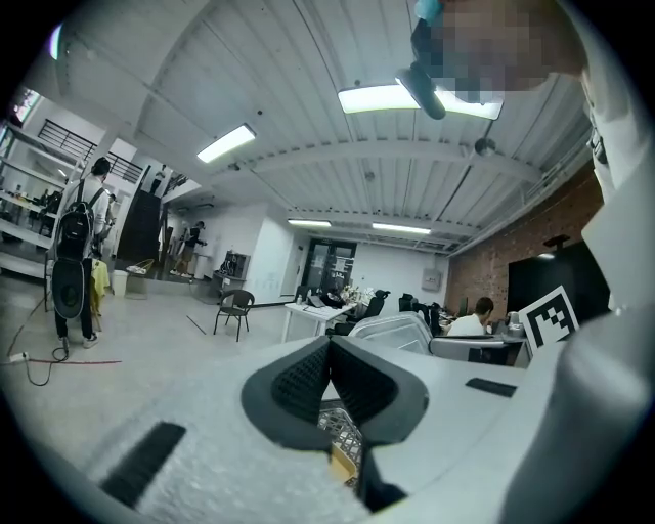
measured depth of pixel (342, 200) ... 10.4 feet
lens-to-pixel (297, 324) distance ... 10.8 feet
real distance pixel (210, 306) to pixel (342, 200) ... 12.1 feet
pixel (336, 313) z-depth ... 6.6 feet
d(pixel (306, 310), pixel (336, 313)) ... 1.4 feet
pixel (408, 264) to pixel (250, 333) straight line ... 14.2 feet
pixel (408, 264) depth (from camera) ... 13.9 feet
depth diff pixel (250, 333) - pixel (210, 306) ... -1.7 feet
